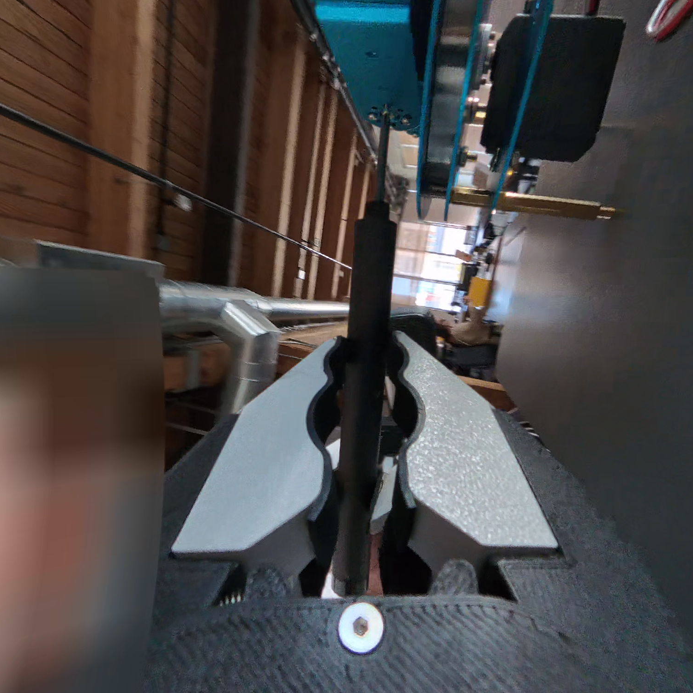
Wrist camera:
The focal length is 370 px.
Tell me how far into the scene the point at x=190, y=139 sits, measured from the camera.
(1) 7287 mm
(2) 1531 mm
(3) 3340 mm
3
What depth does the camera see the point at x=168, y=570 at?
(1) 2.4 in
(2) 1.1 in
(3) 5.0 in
1
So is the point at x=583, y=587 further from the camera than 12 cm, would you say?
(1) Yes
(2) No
2
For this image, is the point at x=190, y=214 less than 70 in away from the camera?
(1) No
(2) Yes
1
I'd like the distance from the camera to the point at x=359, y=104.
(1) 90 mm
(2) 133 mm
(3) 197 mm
2
